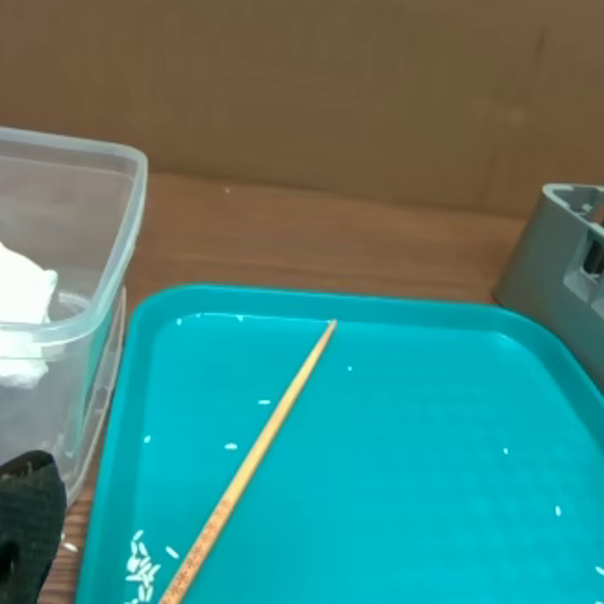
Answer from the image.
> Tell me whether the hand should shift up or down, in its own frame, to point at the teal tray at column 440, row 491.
Down.
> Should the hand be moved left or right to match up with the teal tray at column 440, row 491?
Right.
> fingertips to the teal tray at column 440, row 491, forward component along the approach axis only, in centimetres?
16.1 centimetres.
